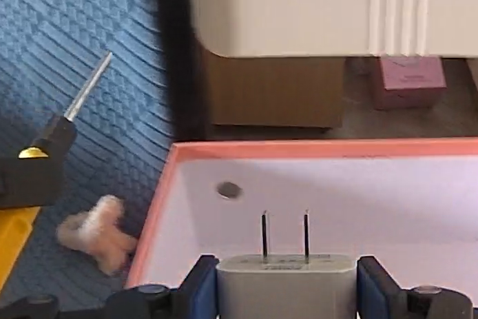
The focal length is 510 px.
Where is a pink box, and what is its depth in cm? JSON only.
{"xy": [400, 80], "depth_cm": 122.1}
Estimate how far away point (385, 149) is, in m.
0.40
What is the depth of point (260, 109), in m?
1.14
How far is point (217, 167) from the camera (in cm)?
41.2
